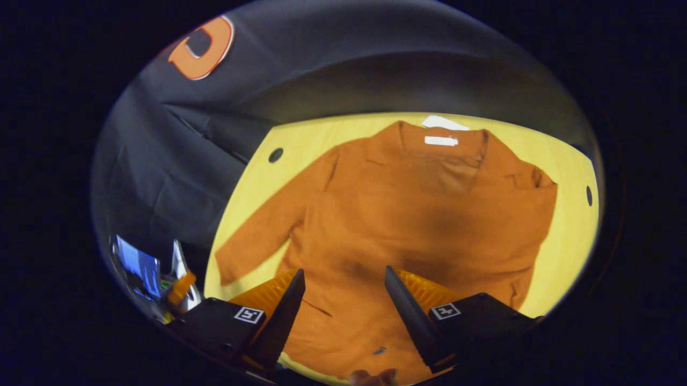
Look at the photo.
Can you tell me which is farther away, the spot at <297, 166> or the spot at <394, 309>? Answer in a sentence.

Out of the spot at <297, 166> and the spot at <394, 309>, the one further from the camera is the spot at <297, 166>.

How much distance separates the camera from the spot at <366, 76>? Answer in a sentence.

The camera is separated from the spot at <366, 76> by 0.224 m.

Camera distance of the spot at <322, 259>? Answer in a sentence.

From where the picture was taken, the spot at <322, 259> is about 0.253 m away.

